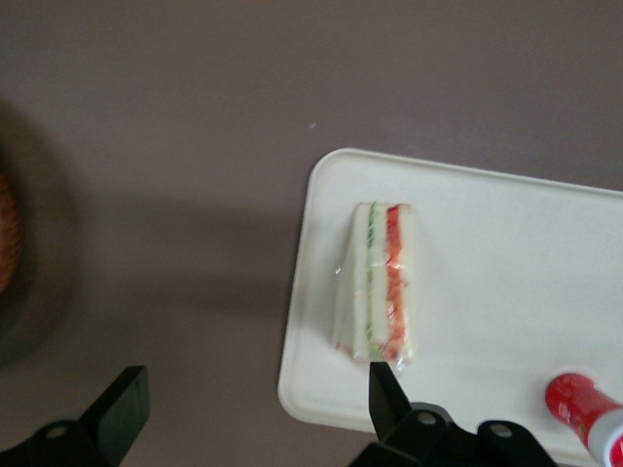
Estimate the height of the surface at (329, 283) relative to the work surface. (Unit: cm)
Around 0.0 cm.
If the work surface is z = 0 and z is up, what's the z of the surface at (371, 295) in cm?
Around 7.3 cm.
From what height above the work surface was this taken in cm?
Around 35.5 cm.
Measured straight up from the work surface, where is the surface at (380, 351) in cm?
Around 10.1 cm.
